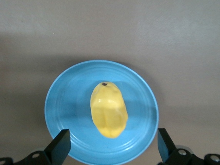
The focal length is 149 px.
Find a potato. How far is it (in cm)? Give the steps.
Position in the image: (109, 108)
Edges: (101, 83), (115, 137)
Size in the image = sqrt((115 - 101)**2 + (137 - 83)**2) = 56 px
Actual size ~ 8.5 cm
Depth = focal length * actual size / size in the image = 149 * 8.5 / 56 = 22.6 cm
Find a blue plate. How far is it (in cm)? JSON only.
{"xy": [65, 101], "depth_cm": 27.0}
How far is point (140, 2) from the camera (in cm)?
23.8
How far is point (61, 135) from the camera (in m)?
0.135
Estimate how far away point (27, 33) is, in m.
0.258
